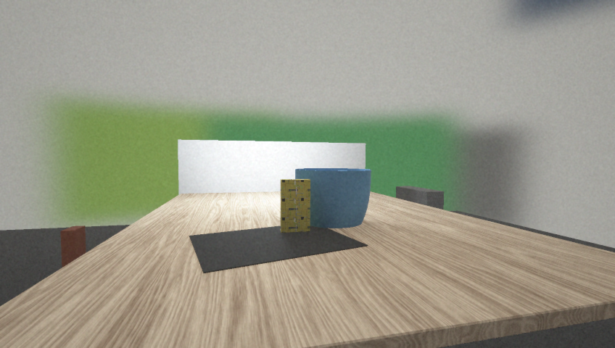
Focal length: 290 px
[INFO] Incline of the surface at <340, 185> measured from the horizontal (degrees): 88
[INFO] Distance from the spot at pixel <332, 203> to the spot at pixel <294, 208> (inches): 4.6
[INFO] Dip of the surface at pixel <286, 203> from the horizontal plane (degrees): 90
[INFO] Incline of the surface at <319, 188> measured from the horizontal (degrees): 87
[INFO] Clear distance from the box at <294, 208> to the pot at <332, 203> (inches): 0.6
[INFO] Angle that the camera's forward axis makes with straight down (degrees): 87
